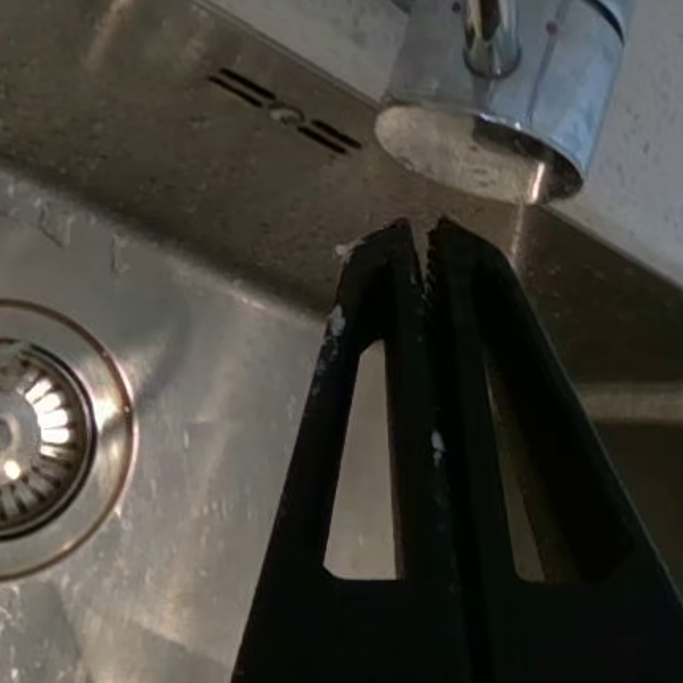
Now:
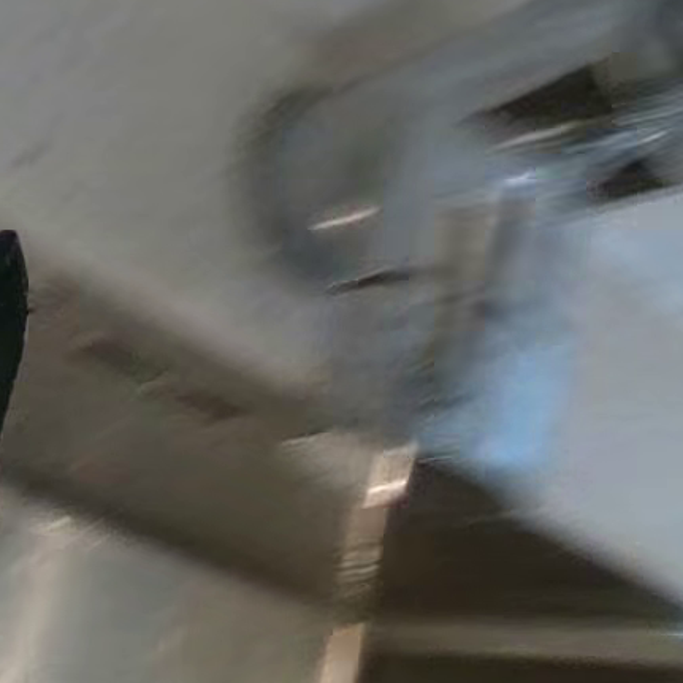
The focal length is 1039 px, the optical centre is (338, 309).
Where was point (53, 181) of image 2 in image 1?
out of view
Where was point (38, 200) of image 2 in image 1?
out of view
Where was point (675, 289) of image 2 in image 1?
out of view
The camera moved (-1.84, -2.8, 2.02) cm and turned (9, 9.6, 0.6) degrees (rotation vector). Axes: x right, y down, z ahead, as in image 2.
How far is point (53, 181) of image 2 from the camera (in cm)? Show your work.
Same point in image 1: out of view, so can't triangulate
Estimated depth ~ 21.8 cm
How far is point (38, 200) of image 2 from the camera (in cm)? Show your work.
Same point in image 1: out of view, so can't triangulate
Estimated depth ~ 21.5 cm
